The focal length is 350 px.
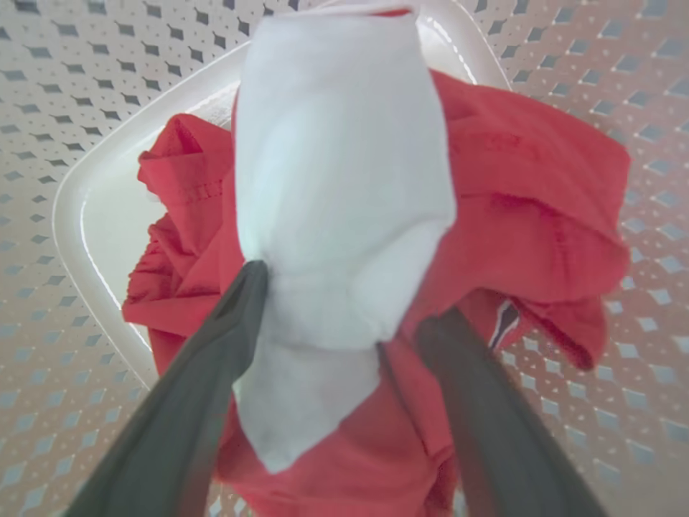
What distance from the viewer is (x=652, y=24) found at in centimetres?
11.1

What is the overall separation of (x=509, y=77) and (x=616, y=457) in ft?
0.574

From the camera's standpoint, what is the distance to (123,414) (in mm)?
178

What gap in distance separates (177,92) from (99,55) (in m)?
0.045

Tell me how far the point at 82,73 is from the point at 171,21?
0.041 m

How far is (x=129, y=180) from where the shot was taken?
0.198 metres

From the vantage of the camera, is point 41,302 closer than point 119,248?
Yes

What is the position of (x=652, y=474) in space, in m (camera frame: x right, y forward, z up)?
(0.106, 0.117, -0.074)

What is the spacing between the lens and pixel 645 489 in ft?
0.380

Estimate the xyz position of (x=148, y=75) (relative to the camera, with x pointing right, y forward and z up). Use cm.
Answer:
(-8.9, 15.5, 8.3)

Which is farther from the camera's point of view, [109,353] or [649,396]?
[109,353]

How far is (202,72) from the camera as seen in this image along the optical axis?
0.560 feet

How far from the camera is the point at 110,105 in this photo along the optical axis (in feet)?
0.519

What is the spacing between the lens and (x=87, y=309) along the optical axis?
0.185 m

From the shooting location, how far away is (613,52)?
0.130 m

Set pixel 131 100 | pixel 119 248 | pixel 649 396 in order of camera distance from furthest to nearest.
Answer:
pixel 119 248
pixel 131 100
pixel 649 396

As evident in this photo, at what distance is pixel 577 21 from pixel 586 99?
0.033 meters

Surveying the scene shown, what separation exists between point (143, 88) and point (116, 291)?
0.368 feet

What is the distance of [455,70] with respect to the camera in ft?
0.597

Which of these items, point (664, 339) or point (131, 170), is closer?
point (664, 339)

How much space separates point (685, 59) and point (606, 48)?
3.1 centimetres

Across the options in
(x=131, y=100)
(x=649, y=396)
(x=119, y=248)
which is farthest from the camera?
(x=119, y=248)

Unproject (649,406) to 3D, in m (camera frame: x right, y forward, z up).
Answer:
(0.117, 0.132, -0.057)
